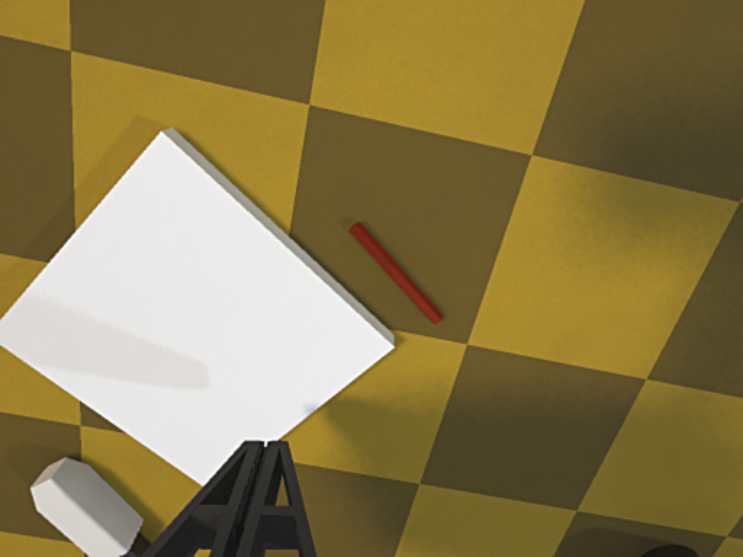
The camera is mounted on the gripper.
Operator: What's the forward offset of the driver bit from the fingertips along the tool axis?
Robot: Close to 0.022m.
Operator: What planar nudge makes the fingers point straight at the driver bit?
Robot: 0.029m to the right and 0.036m up to line up with the driver bit.
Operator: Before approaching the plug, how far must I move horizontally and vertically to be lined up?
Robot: The move is 0.057m to the left and 0.035m down.
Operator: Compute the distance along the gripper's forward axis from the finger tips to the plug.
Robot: Still 0.014m.
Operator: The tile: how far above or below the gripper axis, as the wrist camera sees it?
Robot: A correction of 0.025m up.
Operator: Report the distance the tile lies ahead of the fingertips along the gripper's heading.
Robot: The tile is 0.019m ahead.
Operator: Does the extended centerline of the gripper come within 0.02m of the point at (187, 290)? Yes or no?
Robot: no
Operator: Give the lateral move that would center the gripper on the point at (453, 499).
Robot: That's 0.048m to the right.
